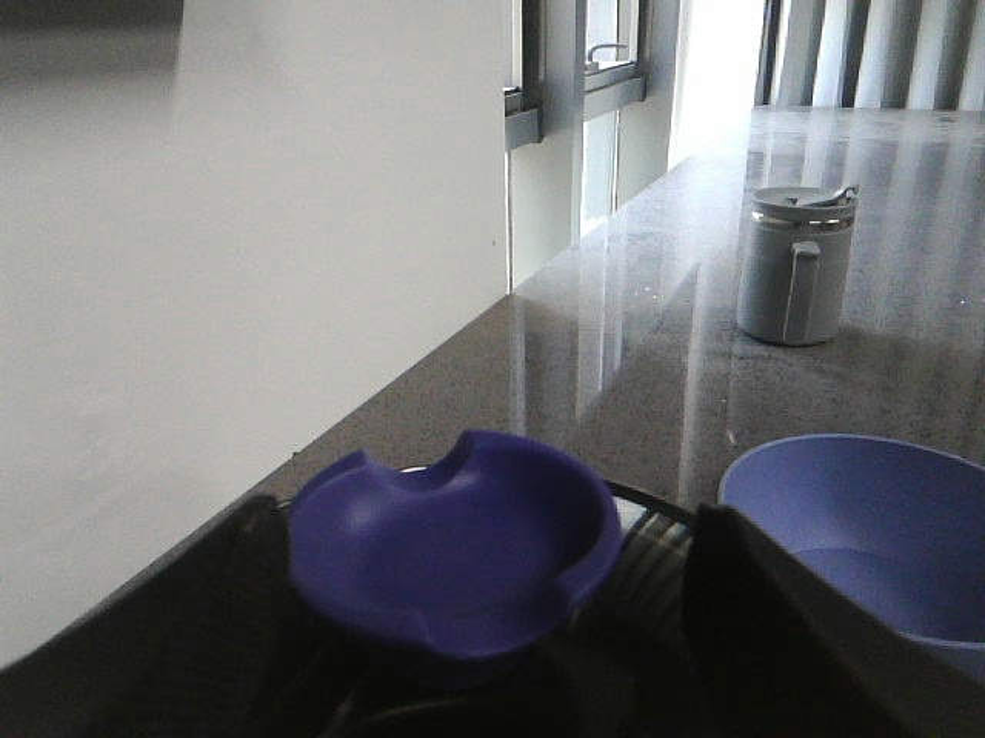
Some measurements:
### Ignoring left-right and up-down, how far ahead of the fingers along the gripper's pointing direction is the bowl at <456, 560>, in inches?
0.8

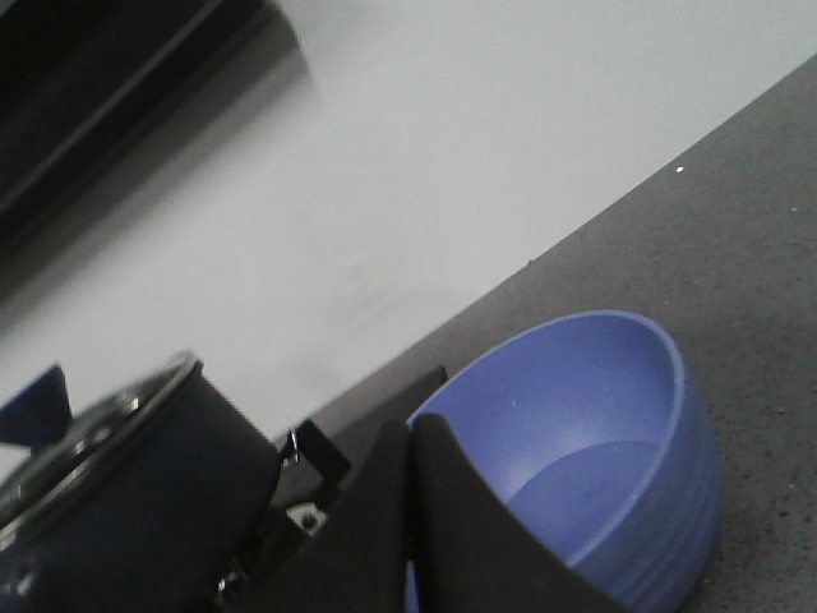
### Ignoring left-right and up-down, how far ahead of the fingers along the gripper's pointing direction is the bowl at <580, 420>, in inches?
6.3

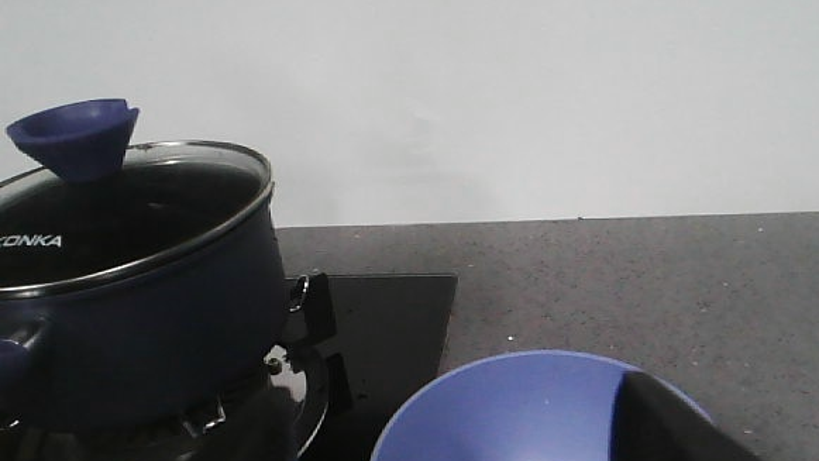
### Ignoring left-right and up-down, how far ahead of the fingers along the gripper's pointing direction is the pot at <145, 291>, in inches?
7.1

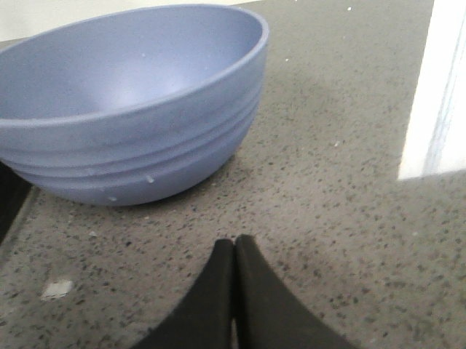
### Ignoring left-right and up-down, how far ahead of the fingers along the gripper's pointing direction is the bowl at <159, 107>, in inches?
0.7

